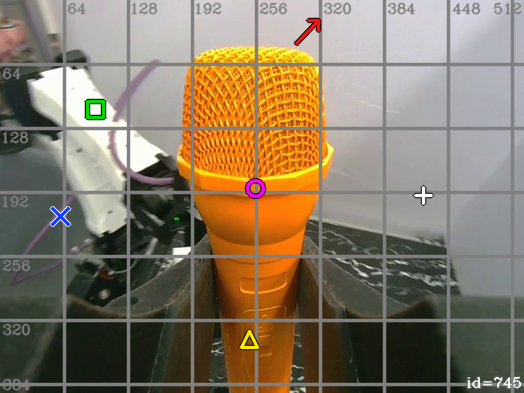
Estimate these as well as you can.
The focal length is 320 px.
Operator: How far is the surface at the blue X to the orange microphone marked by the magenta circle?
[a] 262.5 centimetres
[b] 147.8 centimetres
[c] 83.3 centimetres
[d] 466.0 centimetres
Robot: c
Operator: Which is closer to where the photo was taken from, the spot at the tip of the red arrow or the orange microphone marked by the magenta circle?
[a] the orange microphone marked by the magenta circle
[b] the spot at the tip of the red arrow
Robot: a
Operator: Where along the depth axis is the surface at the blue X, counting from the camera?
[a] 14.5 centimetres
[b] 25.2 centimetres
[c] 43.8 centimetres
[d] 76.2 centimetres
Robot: d
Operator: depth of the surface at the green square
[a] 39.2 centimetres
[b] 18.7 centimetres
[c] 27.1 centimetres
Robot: a
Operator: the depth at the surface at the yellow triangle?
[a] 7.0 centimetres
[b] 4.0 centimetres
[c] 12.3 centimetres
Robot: c
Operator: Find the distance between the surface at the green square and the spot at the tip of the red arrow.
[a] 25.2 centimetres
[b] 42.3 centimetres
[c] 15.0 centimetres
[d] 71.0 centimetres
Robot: b
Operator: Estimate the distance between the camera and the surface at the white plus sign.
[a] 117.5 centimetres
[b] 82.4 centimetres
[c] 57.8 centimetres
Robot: b
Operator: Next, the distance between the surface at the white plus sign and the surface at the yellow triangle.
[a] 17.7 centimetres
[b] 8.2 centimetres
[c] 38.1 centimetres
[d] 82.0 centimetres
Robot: d
